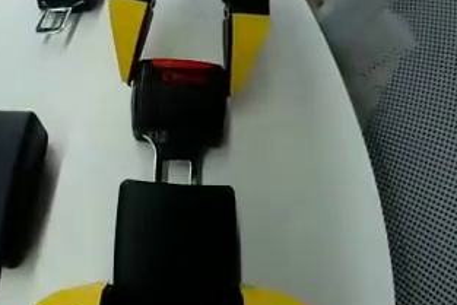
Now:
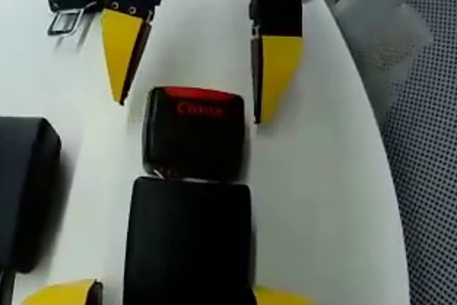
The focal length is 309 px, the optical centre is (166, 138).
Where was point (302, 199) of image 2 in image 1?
[286, 195]
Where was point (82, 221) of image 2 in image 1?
[68, 216]
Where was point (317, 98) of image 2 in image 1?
[300, 98]
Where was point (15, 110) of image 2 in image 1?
[3, 104]
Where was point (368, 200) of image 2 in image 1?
[351, 197]
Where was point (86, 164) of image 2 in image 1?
[73, 159]
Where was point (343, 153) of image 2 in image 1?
[326, 152]
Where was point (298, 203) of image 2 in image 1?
[282, 199]
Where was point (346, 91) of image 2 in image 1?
[329, 92]
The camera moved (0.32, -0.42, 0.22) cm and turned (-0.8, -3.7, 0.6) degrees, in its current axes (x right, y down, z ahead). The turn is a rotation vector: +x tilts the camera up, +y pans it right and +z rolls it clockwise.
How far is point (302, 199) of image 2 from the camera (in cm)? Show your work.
Match in image 1: (286, 195)
Lens distortion: too large to triangulate
Estimated depth ≈ 15.5 cm
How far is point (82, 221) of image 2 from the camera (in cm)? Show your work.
Match in image 1: (68, 216)
Lens distortion: too large to triangulate
Estimated depth ≈ 14.7 cm
